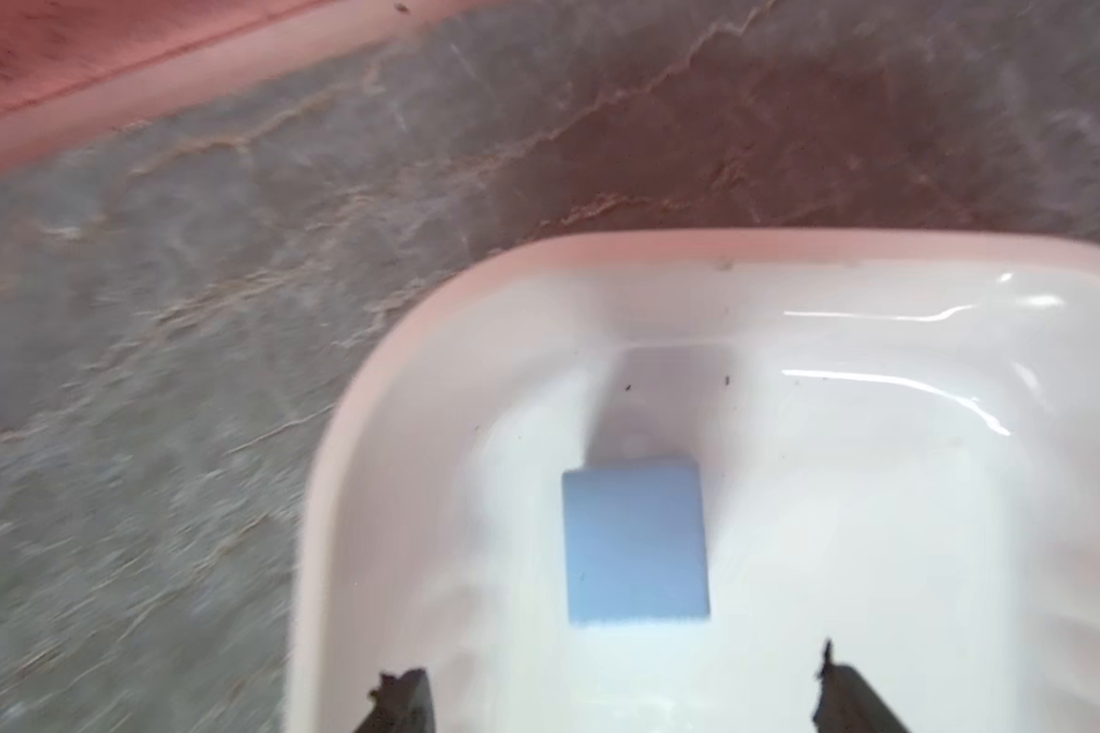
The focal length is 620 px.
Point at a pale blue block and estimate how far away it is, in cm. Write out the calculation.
Location: (633, 506)
Opposite edges: (565, 545), (703, 537)
Apparent size = √((703 - 565)² + (545 - 537)²) = 138 px
Real size ≈ 2.9 cm
Distance from the camera = focal length · real size / apparent size = 620 · 2.9 / 138 = 13.0 cm
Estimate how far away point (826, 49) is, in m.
0.17
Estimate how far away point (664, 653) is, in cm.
15.9
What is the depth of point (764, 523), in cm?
16.0
